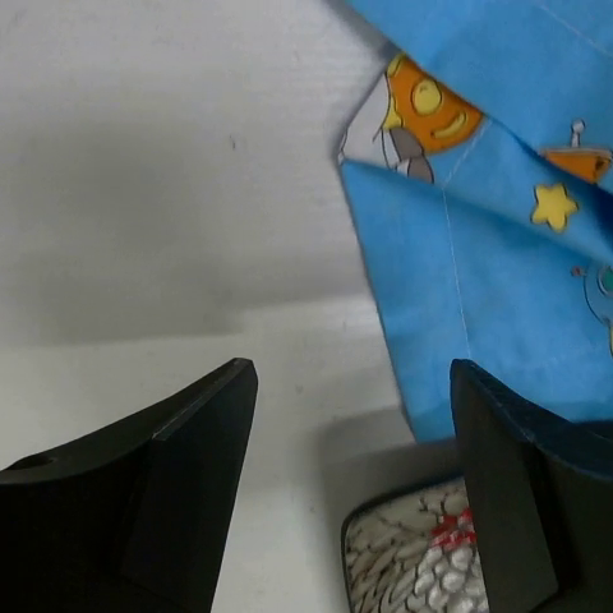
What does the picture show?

Two black gripper fingers are above a pale surface with a folded blue cartoon-print cloth and a dark-edged item with a grey-and-white pattern and a red patch.

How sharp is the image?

The image is slightly soft and grainy, but the main shapes are clear.

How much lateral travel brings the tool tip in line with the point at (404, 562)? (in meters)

0.018 meters right

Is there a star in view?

Yes, a yellow one.

